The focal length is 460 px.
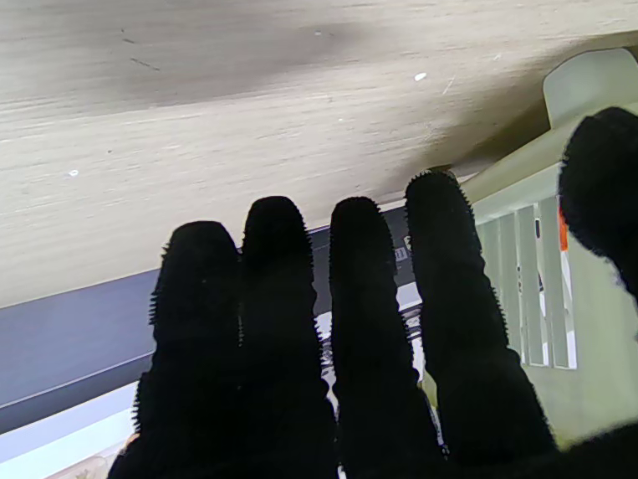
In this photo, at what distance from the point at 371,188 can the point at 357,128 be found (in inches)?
6.85

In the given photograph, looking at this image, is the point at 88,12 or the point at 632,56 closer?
the point at 88,12

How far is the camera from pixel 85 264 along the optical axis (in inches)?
16.20

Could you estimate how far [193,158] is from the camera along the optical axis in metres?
0.229

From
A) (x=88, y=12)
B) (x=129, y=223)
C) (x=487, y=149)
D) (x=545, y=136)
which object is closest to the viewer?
(x=88, y=12)

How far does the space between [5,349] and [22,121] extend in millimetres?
477

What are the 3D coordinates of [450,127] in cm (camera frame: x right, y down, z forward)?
(8.7, -7.4, 29.4)

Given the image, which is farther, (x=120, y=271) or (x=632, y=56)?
(x=120, y=271)

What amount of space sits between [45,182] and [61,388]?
1.373ft

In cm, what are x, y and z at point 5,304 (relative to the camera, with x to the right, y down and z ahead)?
(-32.5, 6.7, 50.7)

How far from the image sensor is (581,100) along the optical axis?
22.6 cm

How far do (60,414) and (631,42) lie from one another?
61.0 cm

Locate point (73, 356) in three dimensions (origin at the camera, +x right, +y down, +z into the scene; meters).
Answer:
(-0.279, 0.133, 0.553)

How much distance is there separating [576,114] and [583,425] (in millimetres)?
161

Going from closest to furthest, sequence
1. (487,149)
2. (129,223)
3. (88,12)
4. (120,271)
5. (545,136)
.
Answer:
(88,12), (545,136), (129,223), (487,149), (120,271)

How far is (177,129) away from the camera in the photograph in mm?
192

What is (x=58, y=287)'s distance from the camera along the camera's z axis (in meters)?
0.500

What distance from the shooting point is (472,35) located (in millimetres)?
177

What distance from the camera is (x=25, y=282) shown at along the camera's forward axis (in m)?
0.421

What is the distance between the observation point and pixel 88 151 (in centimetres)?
19.1

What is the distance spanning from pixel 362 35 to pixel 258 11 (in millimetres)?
42

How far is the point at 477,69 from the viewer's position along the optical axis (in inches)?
8.41
